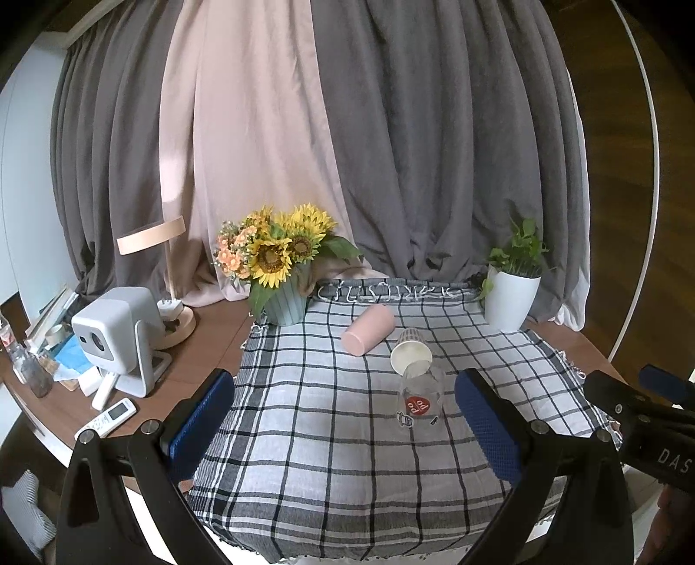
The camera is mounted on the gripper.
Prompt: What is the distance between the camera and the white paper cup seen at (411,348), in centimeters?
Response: Around 45.2 centimeters.

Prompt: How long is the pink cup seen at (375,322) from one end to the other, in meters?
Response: Around 0.125 meters.

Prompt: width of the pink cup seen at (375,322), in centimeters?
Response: Around 6.6 centimeters.

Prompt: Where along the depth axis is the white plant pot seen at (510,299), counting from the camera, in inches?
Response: Around 21.2 inches.

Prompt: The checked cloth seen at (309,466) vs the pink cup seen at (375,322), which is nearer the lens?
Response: The checked cloth.

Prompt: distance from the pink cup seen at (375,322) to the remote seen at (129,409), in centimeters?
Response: Around 53.3 centimeters.

